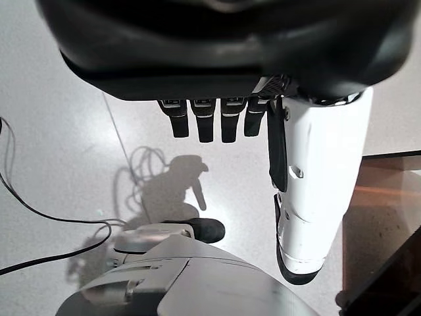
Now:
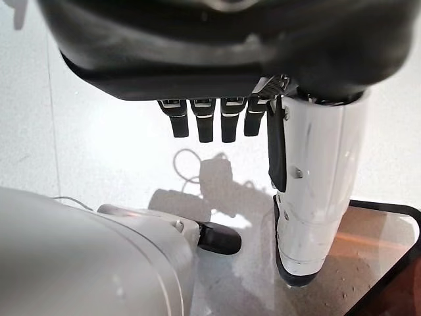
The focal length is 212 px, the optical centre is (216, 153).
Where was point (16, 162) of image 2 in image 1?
[83, 149]
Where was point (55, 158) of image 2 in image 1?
[123, 142]
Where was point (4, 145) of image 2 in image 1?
[66, 134]
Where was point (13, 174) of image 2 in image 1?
[83, 161]
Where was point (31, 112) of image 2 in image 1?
[86, 99]
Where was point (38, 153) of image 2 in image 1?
[104, 138]
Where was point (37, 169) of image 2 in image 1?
[107, 154]
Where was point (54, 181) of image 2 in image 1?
[127, 164]
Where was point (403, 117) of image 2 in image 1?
out of view
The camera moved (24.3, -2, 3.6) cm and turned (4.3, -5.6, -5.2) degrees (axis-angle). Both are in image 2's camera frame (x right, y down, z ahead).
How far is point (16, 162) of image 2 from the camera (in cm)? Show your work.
Match in image 1: (83, 149)
Lens distortion: small
Without the rotation = (83, 149) rotated by (-4.3, 5.6, 5.2) degrees = (110, 154)
Shift in x = 110 - 16 = 94 px
Pixels from centre = 110 - 216 = -106 px
Depth = (focal length · move right - pixels from centre · move ahead) / shift = (212 · 24.3 - (-106) · 3.6) / 94 = (5151.6 - (-381.6)) / 94 = 5533.2 / 94 = 58.9 cm
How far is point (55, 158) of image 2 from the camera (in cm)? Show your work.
Match in image 1: (123, 142)
Lens distortion: small
Without the rotation = (123, 142) rotated by (-4.3, 5.6, 5.2) degrees = (148, 151)
Shift in x = 148 - 55 = 93 px
Pixels from centre = 148 - 216 = -68 px
Depth = (focal length · move right - pixels from centre · move ahead) / shift = (212 · 24.3 - (-68) · 3.6) / 93 = (5151.6 - (-244.8)) / 93 = 5396.4 / 93 = 58.0 cm
